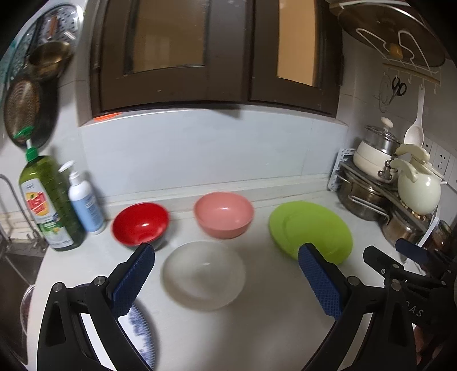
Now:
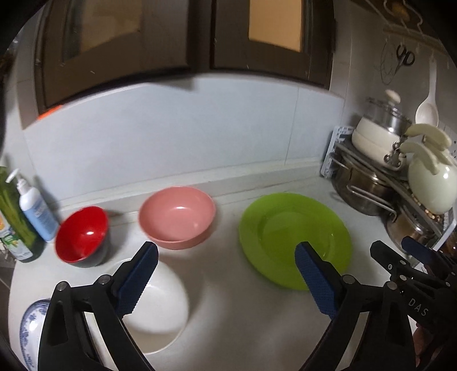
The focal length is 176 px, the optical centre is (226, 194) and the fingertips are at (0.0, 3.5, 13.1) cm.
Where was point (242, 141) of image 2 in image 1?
[270, 159]
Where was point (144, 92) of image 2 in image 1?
[202, 115]
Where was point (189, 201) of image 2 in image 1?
[232, 203]
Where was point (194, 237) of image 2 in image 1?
[236, 230]
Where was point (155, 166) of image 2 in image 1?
[202, 175]
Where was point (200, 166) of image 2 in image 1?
[238, 178]
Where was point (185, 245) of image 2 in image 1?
[229, 236]
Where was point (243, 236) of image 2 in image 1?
[273, 231]
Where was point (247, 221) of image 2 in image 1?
[275, 220]
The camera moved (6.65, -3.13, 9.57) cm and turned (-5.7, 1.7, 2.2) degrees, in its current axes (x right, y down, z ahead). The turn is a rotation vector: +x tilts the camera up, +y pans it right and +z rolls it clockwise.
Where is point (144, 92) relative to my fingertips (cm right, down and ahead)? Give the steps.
In image 1: (202, 115)
Lens distortion: too large to triangulate
Depth ~ 22.5 cm
Right of the camera ~ -13.2 cm
Down from the camera ~ -16.3 cm
From the fingertips = (right, down, depth) - fingertips = (-13.2, -16.3, 22.5) - (0.0, 3.5, 13.1) = (-13.2, -19.8, 9.4) cm
Is that point where the fingertips would close? no
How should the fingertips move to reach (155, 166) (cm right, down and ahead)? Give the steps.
In image 1: (202, 175)
Lens distortion: too large to triangulate
Depth ~ 31.4 cm
Right of the camera ~ -13.7 cm
Down from the camera ~ -5.3 cm
From the fingertips = (right, down, depth) - fingertips = (-13.7, -5.3, 31.4) - (0.0, 3.5, 13.1) = (-13.7, -8.8, 18.3) cm
Is that point where the fingertips would close? no
